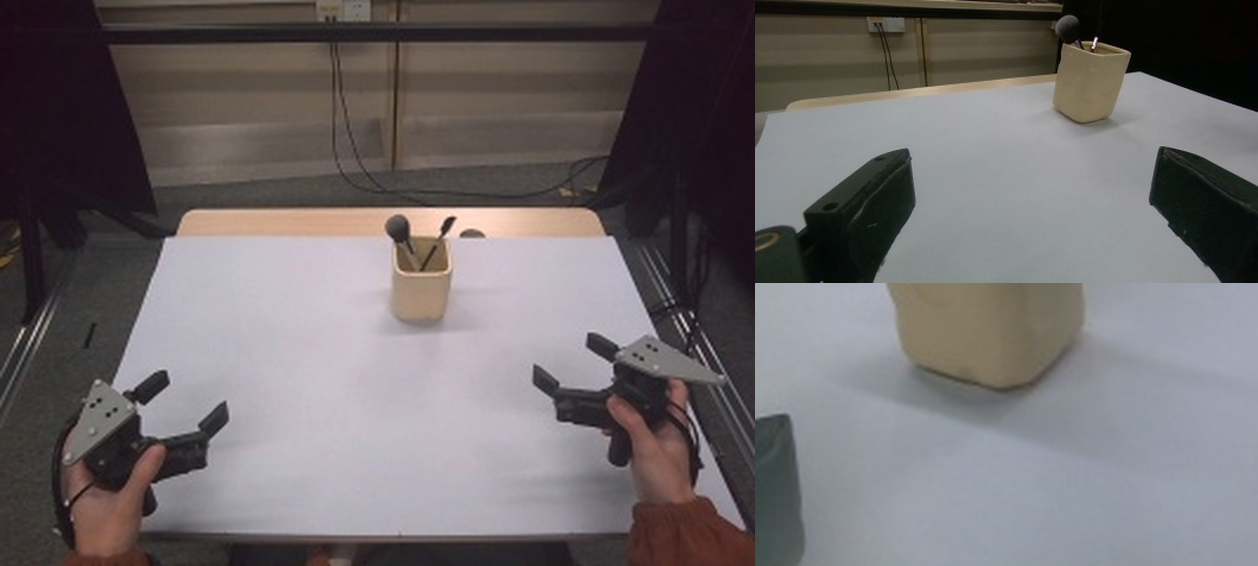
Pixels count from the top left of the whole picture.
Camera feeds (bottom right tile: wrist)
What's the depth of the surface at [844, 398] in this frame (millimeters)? Estimated at 325 mm.
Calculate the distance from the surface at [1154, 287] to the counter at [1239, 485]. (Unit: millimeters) Straight line: 178 mm.
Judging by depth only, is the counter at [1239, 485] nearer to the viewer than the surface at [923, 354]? yep
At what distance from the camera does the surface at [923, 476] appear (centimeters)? Around 27 cm.
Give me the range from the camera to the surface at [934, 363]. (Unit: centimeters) I'd say 32 cm.
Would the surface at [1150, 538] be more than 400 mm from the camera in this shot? nope
